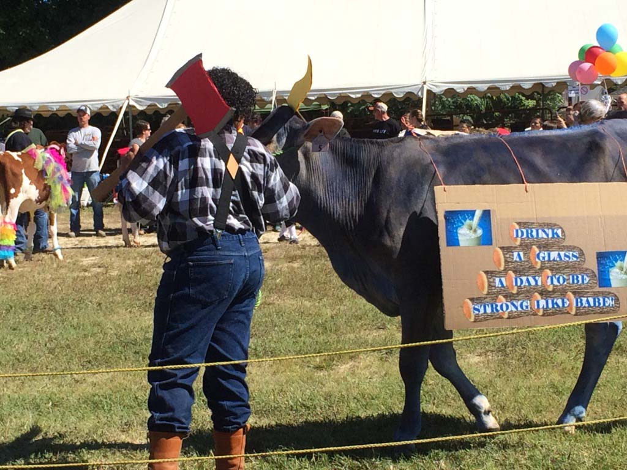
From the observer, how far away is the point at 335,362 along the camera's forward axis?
250 inches

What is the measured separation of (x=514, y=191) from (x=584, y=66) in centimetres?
839

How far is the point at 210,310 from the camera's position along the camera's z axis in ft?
11.5

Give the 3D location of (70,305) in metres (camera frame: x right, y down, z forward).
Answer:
(-2.57, 0.75, 8.51)

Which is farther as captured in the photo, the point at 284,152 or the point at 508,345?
the point at 508,345

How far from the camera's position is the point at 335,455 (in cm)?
448

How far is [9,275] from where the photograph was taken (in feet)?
33.7

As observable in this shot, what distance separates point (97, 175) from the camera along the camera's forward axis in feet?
46.6

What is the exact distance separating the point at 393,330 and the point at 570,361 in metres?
1.64

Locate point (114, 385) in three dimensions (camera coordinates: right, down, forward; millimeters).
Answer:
(-1462, 1103, 5895)

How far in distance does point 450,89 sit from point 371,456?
11.9 m

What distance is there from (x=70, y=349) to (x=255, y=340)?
5.12 ft

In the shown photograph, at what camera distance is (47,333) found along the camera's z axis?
7.35m

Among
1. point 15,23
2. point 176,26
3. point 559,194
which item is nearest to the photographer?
point 559,194

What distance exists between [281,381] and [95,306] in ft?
10.9

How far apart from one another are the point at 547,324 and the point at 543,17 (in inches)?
505

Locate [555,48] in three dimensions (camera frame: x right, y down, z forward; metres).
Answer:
(4.54, -3.51, 15.12)

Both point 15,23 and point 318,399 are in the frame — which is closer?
point 318,399

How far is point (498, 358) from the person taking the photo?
622 cm

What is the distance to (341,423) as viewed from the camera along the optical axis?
5.04 m

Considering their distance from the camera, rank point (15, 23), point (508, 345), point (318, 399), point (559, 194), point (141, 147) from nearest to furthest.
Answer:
point (141, 147) → point (559, 194) → point (318, 399) → point (508, 345) → point (15, 23)

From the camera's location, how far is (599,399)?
5.23m

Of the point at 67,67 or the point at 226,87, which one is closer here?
the point at 226,87
